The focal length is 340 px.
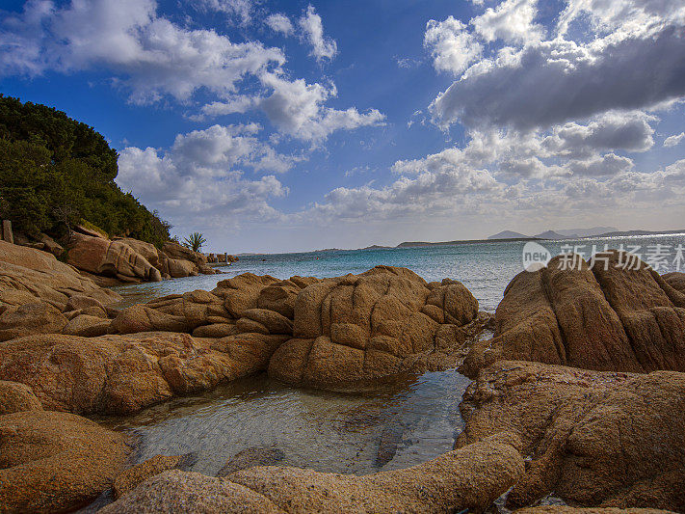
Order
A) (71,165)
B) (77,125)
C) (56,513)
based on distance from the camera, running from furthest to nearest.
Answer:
(77,125), (71,165), (56,513)

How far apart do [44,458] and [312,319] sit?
15.6 feet

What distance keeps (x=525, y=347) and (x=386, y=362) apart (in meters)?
2.67

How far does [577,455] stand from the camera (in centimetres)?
315

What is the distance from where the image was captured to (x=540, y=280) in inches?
345

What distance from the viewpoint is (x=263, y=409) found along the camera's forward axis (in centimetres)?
575

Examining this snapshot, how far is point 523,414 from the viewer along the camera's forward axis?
4383 millimetres

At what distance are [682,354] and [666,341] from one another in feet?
0.91

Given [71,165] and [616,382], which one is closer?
[616,382]

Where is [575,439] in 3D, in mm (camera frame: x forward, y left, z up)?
(3215, -2248, -1757)

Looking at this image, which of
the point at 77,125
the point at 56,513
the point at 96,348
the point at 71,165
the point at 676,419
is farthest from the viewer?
the point at 77,125

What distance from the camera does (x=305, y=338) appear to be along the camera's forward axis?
24.9ft

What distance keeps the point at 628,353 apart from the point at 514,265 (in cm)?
2229

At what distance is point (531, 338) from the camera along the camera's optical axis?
6.41 meters

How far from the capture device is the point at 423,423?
194 inches

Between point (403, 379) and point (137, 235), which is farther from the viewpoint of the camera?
point (137, 235)

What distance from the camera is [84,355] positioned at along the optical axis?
238 inches

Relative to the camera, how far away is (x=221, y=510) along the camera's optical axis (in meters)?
2.24

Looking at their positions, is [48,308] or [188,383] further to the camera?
[48,308]

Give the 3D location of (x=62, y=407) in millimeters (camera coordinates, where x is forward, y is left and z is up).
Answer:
(5555, 4475, -2412)

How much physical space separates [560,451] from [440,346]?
4.57m

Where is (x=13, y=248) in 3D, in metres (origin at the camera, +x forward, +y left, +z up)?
(17.96, 16.93, 0.42)

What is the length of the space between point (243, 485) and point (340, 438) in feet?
7.63
